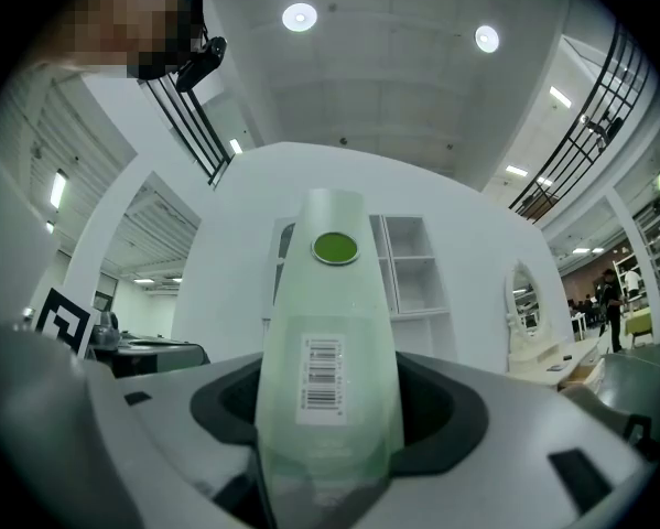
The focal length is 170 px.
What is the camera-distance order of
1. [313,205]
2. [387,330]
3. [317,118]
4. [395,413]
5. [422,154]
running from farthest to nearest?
[422,154], [317,118], [313,205], [387,330], [395,413]

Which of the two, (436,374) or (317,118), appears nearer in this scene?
(436,374)

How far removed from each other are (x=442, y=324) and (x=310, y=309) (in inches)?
40.23

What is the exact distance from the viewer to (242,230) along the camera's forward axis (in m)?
1.43

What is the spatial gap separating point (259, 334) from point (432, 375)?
116.5 centimetres

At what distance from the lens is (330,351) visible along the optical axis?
0.07 m

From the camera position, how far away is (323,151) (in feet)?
6.12

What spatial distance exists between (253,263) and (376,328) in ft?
4.37

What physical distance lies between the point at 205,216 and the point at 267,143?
2.53 metres

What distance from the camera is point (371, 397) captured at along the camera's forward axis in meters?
0.06

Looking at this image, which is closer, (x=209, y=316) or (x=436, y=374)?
(x=436, y=374)

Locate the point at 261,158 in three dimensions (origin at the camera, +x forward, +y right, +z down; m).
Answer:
(1.982, -0.941, -1.463)

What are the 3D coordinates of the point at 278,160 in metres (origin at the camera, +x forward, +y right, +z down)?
(1.892, -0.665, -1.336)

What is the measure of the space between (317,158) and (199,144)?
1.71m

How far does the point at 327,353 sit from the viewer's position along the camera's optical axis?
73 millimetres

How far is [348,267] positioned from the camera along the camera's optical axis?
0.340 feet

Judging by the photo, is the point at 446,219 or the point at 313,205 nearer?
the point at 313,205

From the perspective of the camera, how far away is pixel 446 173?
14.104 ft

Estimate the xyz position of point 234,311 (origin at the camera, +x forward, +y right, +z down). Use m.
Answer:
(1.108, -0.707, 0.343)

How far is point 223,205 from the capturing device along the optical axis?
64.49 inches

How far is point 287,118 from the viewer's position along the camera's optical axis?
11.019 ft

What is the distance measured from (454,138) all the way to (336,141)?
11.157ft

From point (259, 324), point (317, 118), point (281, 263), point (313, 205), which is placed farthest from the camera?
point (317, 118)
